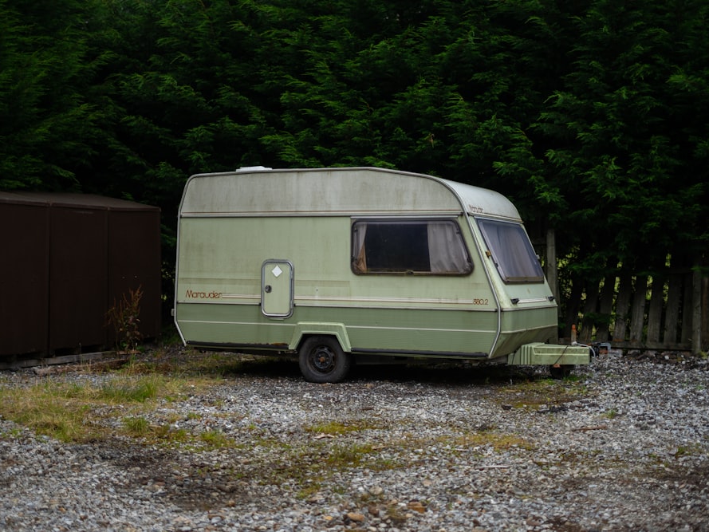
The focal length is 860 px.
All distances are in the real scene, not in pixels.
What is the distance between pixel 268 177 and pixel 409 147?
331cm

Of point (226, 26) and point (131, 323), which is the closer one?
point (131, 323)

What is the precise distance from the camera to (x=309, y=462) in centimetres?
678

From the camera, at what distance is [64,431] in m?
7.41

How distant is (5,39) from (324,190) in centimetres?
622

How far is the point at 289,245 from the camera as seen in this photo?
1084cm

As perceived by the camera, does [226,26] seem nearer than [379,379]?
No

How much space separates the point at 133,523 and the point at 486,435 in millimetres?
3442

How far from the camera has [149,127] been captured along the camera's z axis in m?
15.2

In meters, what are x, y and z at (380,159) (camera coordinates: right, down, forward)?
(0.41, -1.65, 13.40)

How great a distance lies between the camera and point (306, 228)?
1078cm

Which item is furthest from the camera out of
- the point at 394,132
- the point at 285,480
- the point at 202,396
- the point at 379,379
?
the point at 394,132

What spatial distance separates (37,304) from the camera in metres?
12.1

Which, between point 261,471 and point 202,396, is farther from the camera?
point 202,396

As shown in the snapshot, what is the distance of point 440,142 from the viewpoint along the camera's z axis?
522 inches

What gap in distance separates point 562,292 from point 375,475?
815cm

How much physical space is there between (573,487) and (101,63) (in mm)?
12229

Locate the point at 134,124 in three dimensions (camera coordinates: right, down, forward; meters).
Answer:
(-3.85, -2.47, 15.10)

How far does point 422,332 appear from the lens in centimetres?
1023

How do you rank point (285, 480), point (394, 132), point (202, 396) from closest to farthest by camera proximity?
point (285, 480)
point (202, 396)
point (394, 132)

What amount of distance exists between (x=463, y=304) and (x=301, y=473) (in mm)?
4094

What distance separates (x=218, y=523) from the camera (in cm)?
528

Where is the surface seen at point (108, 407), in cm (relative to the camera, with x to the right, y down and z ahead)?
(-246, 142, 865)
